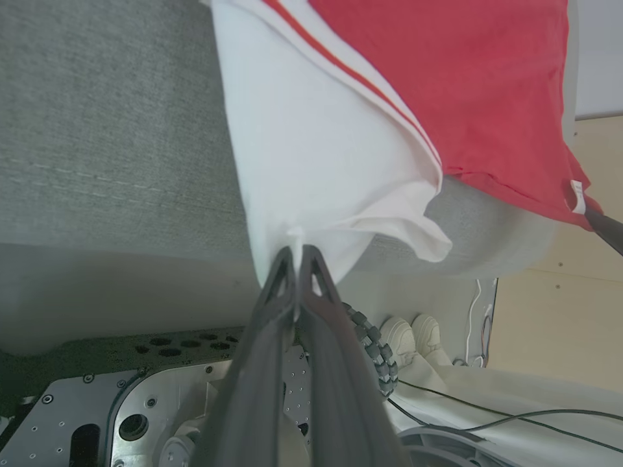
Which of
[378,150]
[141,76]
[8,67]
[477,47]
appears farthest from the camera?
[477,47]

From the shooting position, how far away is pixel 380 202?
6.39 inches

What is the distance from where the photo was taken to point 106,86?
0.347ft

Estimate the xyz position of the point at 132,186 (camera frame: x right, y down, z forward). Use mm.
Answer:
(-71, -19, 120)

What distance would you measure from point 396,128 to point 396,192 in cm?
3.2

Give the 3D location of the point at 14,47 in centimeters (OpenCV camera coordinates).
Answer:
(-9.1, -5.8, 8.8)

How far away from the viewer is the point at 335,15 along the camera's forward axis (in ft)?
0.509

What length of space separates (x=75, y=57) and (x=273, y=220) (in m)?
0.087

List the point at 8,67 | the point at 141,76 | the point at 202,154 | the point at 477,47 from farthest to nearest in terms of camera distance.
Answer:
the point at 477,47
the point at 202,154
the point at 141,76
the point at 8,67

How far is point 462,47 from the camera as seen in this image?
199 mm

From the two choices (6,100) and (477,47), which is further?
(477,47)

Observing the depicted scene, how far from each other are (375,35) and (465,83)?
0.078 m

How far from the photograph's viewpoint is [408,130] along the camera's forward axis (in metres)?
0.167

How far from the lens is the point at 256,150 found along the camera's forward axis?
0.122 metres

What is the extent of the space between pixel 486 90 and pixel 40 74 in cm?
24.5

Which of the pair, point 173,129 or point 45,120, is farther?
point 173,129

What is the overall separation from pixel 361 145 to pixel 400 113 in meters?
0.029

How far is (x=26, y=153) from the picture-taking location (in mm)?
100

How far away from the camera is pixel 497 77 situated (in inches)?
8.79

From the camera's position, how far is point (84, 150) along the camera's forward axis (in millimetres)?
107

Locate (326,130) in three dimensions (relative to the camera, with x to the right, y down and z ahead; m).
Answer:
(0.007, -0.045, 0.140)

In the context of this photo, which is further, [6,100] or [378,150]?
[378,150]

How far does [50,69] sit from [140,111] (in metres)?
0.029
